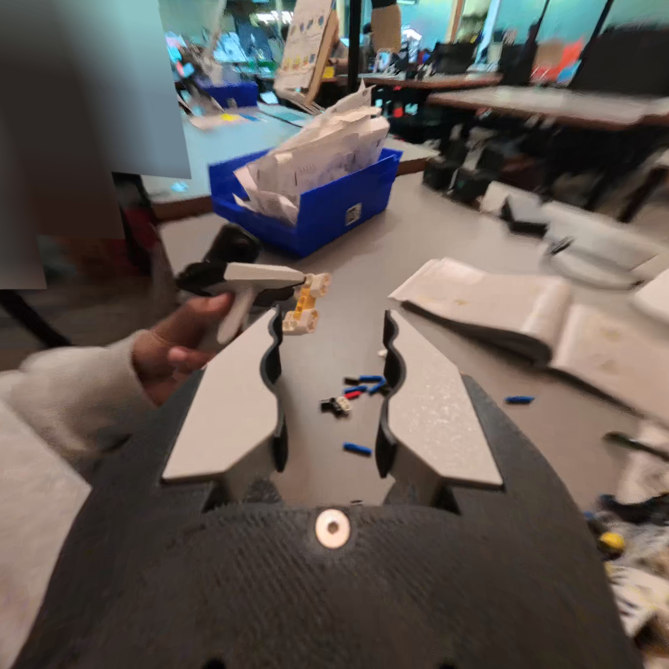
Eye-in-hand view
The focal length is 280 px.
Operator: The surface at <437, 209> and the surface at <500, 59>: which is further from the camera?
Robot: surface at <500, 59>
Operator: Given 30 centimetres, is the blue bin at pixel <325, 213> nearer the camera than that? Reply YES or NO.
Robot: NO.
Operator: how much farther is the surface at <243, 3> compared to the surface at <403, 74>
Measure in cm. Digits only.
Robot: 196
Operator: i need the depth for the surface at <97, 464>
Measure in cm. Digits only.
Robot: 22
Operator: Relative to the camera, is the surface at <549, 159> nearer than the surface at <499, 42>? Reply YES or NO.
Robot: YES.
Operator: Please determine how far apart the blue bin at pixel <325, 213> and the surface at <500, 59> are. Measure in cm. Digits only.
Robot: 425
